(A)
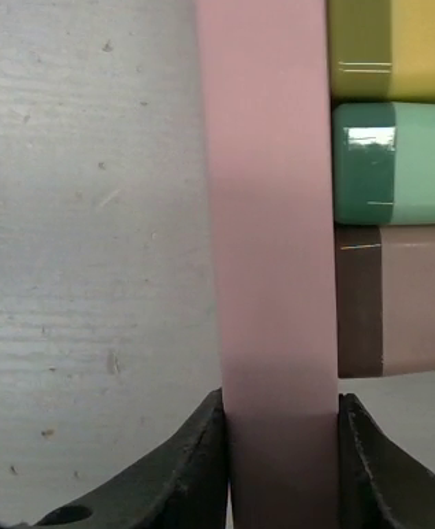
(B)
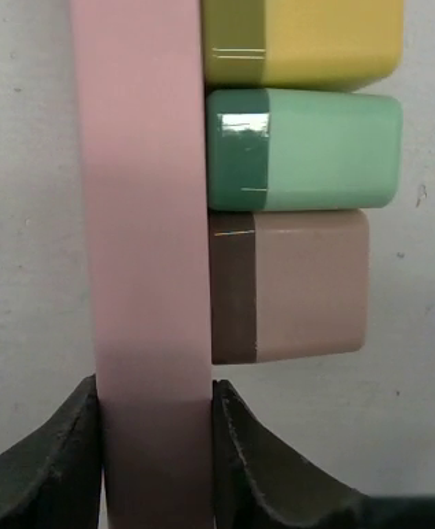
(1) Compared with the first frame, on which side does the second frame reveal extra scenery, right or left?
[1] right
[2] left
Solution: 1
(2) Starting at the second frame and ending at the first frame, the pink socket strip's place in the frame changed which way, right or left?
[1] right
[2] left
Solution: 1
